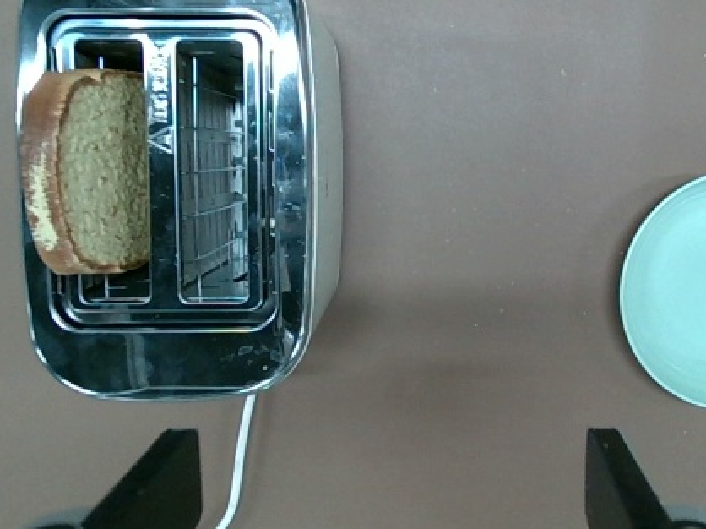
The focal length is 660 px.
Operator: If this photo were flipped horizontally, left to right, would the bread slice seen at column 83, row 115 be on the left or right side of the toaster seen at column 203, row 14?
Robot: right
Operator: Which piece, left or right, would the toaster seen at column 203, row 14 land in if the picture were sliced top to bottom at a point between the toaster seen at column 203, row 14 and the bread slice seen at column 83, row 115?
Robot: right
